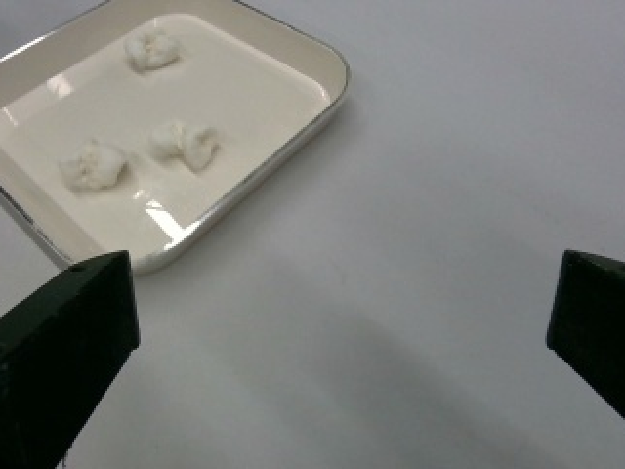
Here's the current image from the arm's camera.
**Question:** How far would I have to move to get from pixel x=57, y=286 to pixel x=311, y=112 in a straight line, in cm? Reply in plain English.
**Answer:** The segment joining pixel x=57, y=286 and pixel x=311, y=112 has a length of 15.3 cm.

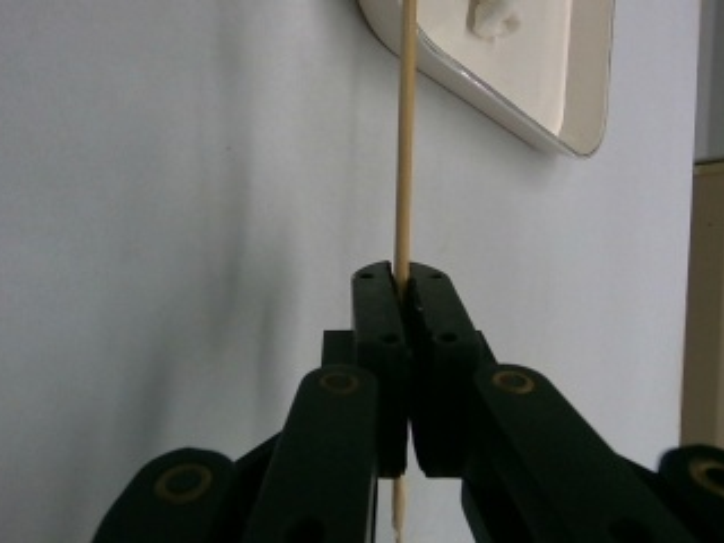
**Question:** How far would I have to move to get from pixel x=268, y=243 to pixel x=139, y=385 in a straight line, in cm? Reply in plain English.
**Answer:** The segment joining pixel x=268, y=243 and pixel x=139, y=385 has a length of 4.3 cm.

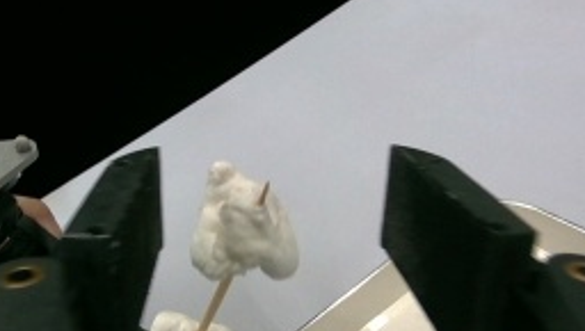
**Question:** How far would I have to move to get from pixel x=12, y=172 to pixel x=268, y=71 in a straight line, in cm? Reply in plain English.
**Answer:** The segment joining pixel x=12, y=172 and pixel x=268, y=71 has a length of 36.6 cm.

